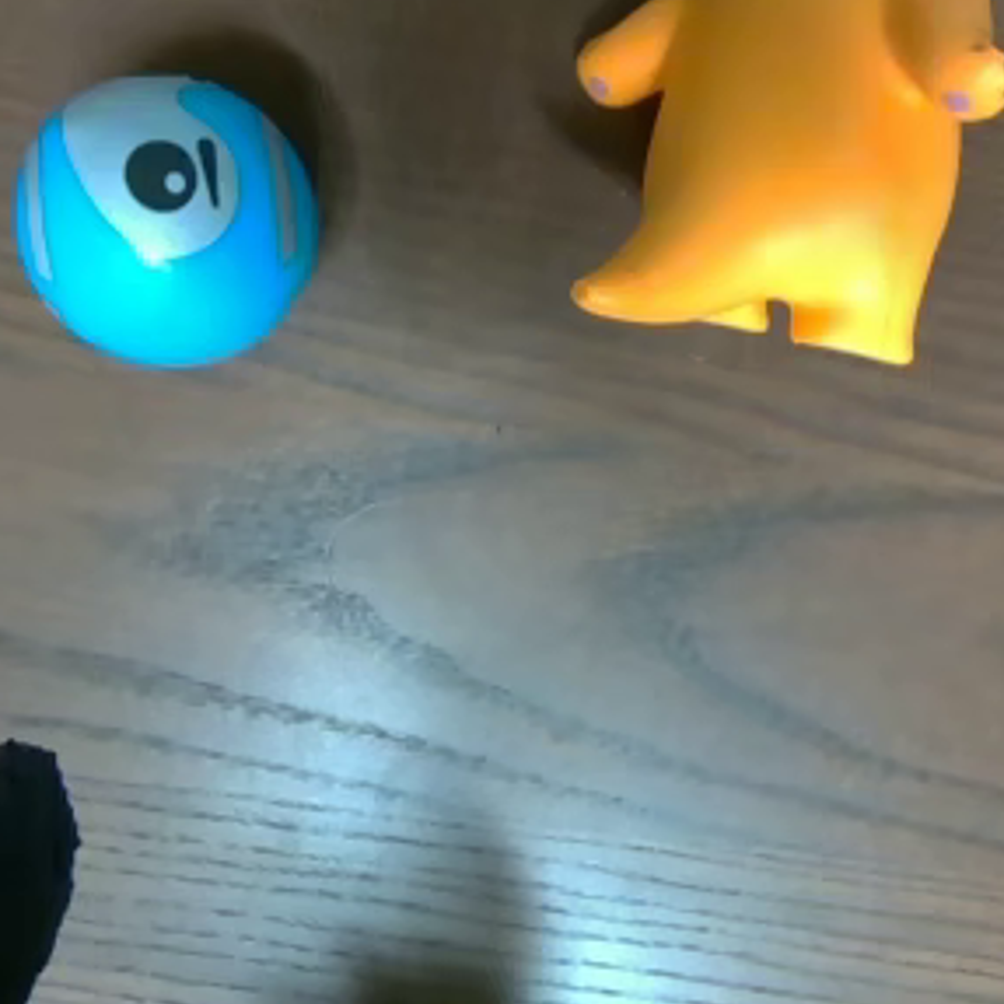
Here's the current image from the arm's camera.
Put a dot at the midpoint of the blue ball and the yellow toy: is the yellow toy to the dot's right or left?
Right
If the gripper is at the image centre, which way, left or right, must it move in the image to get away from the yellow toy?
Left
Suppose I mirror this picture across its vertical axis. Would the blue ball then appear on the left or right?
Right
